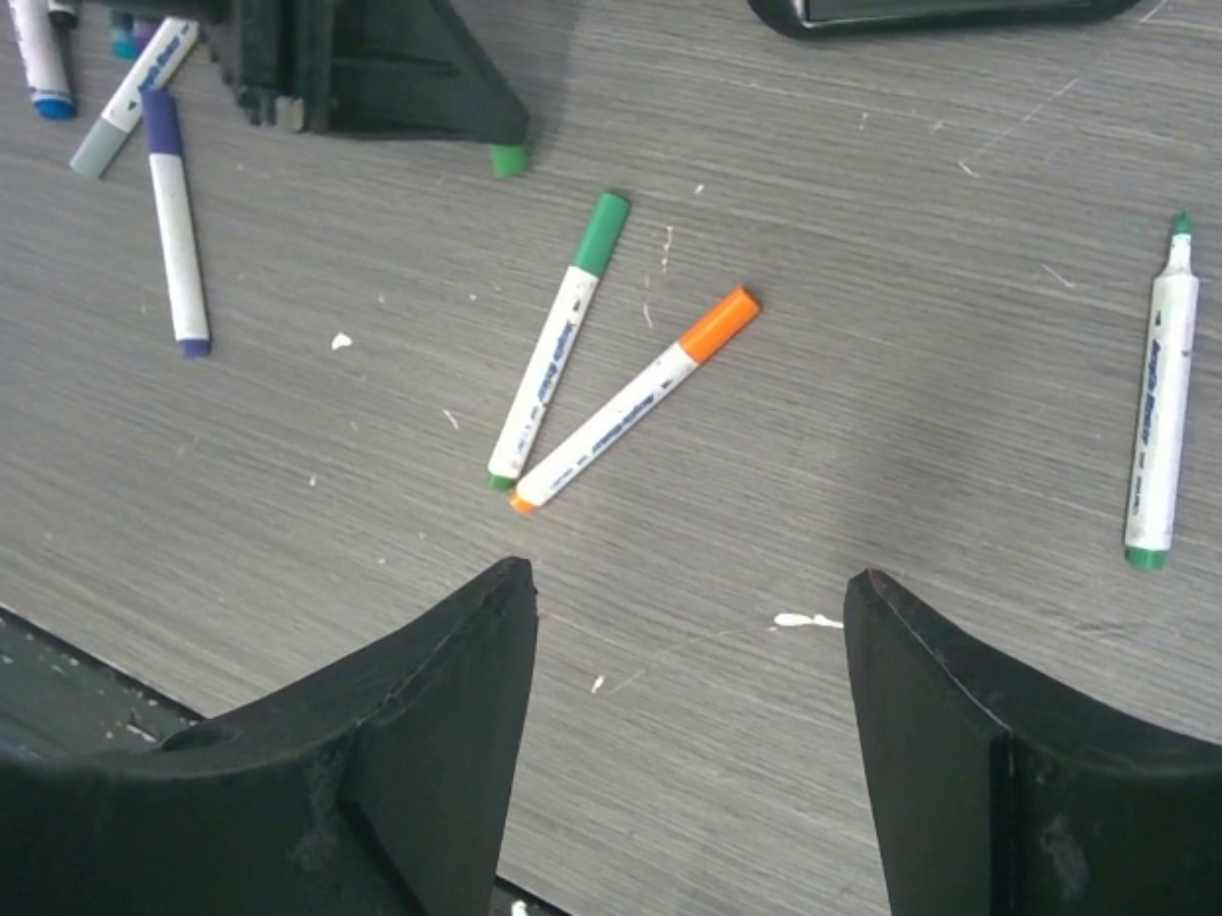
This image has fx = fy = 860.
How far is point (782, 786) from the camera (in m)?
0.318
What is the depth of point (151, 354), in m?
0.403
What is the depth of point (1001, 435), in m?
0.289
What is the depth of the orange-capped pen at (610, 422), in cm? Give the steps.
Physical size ~ 12.3 cm
Endpoints: (514, 508), (751, 297)
Size in pixels = sqrt((751 - 514)**2 + (508 - 297)**2) = 317 px
Depth = focal length * physical size / size in pixels = 860 * 12.3 / 317 = 33.4 cm
